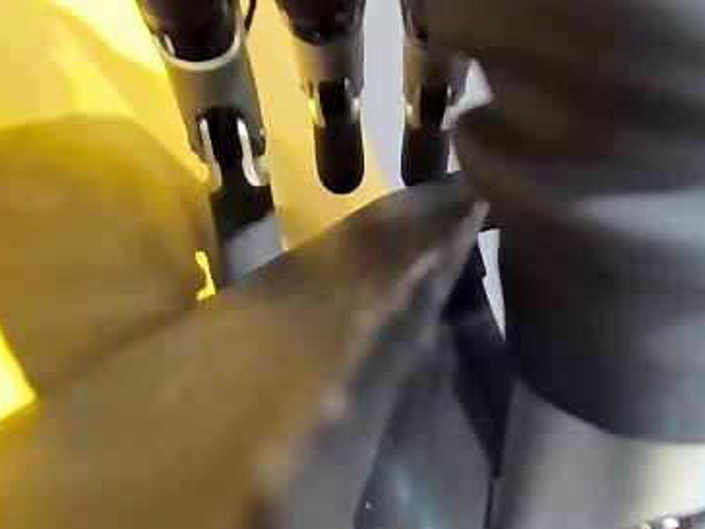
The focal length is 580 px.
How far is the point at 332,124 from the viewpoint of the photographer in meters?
0.165

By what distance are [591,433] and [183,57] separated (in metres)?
0.094

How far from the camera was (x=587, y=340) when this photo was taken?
0.064 meters

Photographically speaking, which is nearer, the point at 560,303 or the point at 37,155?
the point at 560,303

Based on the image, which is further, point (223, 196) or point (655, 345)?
point (223, 196)

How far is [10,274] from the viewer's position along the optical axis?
0.098 m

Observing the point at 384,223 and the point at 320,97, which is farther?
the point at 320,97

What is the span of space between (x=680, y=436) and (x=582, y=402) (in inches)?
0.46

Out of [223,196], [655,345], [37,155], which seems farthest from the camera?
[223,196]

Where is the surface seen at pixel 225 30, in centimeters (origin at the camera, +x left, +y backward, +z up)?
(2.1, -10.8, 4.0)

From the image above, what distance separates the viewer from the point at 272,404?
80 millimetres

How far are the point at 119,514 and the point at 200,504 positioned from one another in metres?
0.012

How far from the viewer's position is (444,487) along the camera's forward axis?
7.9 cm

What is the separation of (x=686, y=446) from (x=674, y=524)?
0.040 feet

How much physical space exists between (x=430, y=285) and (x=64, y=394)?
6.4cm

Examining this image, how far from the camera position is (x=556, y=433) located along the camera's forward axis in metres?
0.071

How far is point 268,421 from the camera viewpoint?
79 millimetres

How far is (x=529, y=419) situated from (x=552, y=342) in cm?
1.3

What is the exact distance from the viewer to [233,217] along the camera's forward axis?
0.160 meters

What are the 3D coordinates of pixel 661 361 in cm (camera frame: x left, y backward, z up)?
(-3.4, -6.1, -1.1)

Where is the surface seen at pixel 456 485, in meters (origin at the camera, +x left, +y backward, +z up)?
(-0.015, -0.079, -0.031)

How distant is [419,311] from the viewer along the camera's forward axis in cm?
8.2

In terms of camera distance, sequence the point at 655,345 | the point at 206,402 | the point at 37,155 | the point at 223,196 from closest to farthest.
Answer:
the point at 655,345, the point at 206,402, the point at 37,155, the point at 223,196
